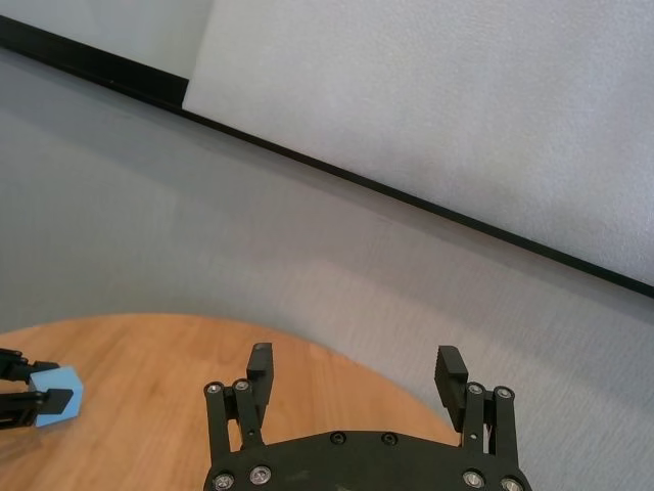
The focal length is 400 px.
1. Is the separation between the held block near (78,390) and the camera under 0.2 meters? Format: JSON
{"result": false}
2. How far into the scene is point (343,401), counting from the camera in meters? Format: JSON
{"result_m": 0.481}
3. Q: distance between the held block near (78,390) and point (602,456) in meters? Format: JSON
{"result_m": 0.560}
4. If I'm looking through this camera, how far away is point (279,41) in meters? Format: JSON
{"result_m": 0.522}
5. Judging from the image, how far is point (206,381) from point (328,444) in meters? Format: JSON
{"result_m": 0.363}
